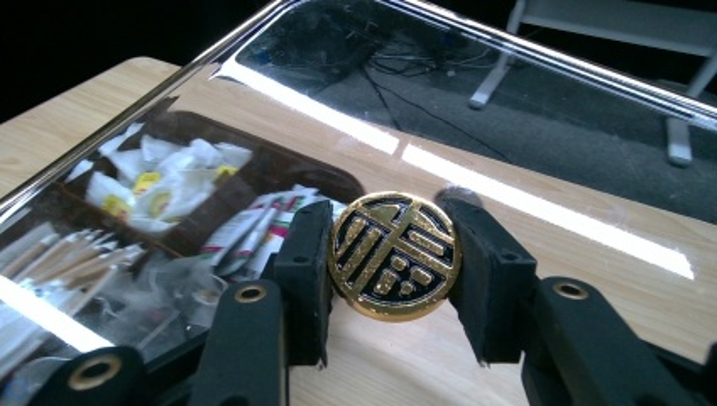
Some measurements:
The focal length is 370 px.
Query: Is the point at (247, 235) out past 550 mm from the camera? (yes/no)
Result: no
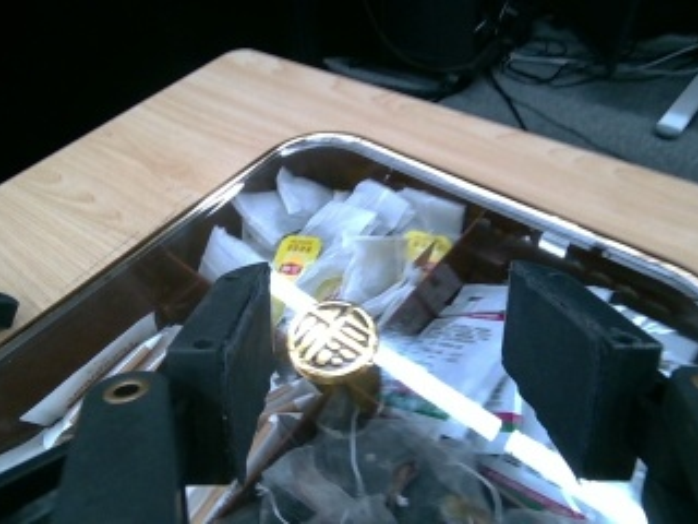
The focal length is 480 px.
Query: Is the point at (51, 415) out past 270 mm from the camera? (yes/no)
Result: no
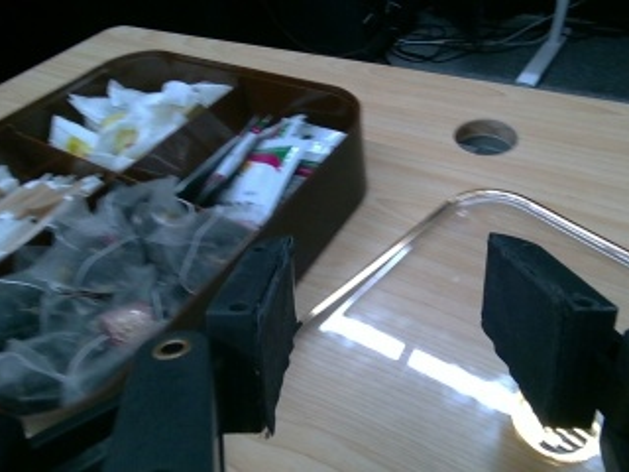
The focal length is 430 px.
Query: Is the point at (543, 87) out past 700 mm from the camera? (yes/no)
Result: yes
